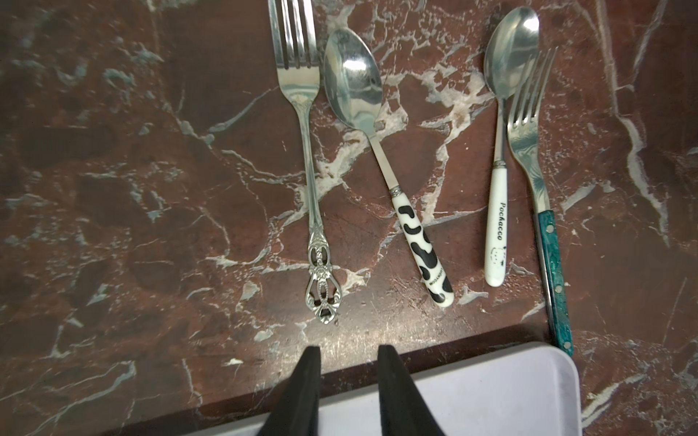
The ornate all-silver metal fork at (296, 67) left or right of gripper?
Left
Is 0.043 m forward too far, in the sense that the gripper's fingertips would go past the cow-patterned-handle steel spoon at (352, 76)?
No
Given the location of the ornate all-silver metal fork at (296, 67), what camera-frame translation (left/right, up/down, forward/back) would bring the cow-patterned-handle steel spoon at (352, 76) to it?
0.036 m left, 0.012 m up, 0.012 m forward
